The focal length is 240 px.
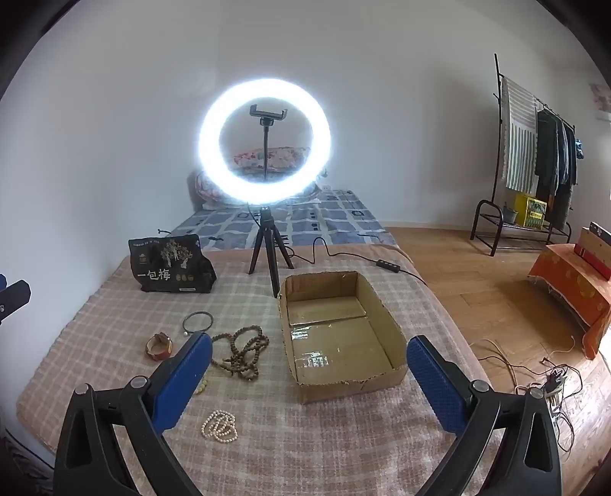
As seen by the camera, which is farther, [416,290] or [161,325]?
[416,290]

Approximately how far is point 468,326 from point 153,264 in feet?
3.86

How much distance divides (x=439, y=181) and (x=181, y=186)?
6.270ft

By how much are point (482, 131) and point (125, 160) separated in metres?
2.50

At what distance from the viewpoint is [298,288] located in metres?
0.49

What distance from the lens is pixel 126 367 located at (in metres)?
0.32

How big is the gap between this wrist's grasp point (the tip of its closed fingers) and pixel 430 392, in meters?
0.07

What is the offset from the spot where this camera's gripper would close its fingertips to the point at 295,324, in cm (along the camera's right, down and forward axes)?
(-2.3, 7.5, 30.8)

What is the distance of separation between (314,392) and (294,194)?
1.258 feet

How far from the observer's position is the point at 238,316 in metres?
0.47

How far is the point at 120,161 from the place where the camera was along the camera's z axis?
0.59m

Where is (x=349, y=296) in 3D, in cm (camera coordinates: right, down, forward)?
(9.4, 6.9, 51.3)

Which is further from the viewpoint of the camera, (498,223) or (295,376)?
(498,223)

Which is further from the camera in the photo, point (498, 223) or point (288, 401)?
point (498, 223)

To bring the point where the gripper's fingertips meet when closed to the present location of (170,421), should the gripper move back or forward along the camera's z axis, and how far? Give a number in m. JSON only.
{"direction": "back", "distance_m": 0.069}

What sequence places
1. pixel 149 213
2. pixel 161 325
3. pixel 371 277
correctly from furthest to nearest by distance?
pixel 149 213, pixel 371 277, pixel 161 325

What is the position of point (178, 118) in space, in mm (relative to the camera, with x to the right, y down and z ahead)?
(-685, -784, 929)

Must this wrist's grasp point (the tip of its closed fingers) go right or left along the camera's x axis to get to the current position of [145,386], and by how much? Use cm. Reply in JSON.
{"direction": "left", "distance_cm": 5.7}

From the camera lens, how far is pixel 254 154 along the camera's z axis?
1.17 metres

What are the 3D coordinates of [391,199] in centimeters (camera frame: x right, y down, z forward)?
(68.4, -53.3, 177.3)

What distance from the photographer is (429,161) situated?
1591mm

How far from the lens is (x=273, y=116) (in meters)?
0.38

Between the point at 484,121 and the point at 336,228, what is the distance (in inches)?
74.32

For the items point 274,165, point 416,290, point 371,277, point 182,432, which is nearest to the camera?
point 182,432

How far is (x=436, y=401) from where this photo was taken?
0.07 metres

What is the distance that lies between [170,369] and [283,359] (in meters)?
0.32

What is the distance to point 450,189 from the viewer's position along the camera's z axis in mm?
1697
